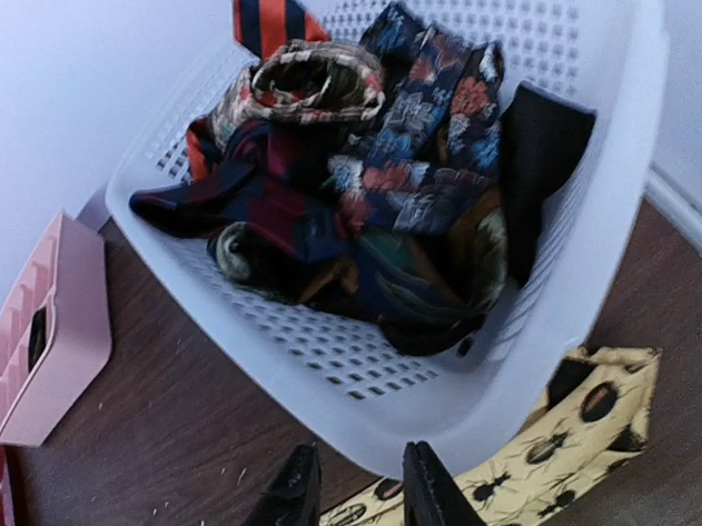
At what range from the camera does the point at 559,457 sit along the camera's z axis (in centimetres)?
15.2

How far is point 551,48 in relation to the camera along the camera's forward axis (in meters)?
0.190

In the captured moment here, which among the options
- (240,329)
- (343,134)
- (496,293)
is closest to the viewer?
(240,329)

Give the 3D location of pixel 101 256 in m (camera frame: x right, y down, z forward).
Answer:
(-0.340, -0.008, 0.439)

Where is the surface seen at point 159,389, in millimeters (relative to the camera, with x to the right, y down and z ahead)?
(-177, 117, 306)

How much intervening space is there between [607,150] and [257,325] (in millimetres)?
149

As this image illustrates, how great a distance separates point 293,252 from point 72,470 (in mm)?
445

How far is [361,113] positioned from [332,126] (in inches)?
0.76

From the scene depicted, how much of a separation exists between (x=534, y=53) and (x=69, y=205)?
633 millimetres

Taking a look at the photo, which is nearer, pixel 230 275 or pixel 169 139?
pixel 230 275

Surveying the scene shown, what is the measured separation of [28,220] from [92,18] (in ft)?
1.103

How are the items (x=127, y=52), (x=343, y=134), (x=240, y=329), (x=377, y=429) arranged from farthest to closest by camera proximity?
(x=127, y=52)
(x=343, y=134)
(x=240, y=329)
(x=377, y=429)

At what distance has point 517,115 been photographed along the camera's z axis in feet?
0.623

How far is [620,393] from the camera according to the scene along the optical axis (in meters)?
0.149

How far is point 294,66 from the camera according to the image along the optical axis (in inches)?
8.49

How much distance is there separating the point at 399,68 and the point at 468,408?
21.5 cm

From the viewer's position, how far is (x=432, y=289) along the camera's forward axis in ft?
0.505

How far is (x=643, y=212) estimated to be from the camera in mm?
179

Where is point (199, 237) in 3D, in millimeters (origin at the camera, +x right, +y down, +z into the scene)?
(-90, -15, 213)

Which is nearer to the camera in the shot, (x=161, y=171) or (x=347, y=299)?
(x=347, y=299)

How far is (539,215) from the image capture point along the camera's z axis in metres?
0.188

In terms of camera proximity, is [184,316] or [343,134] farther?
[184,316]

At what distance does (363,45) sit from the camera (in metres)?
0.249
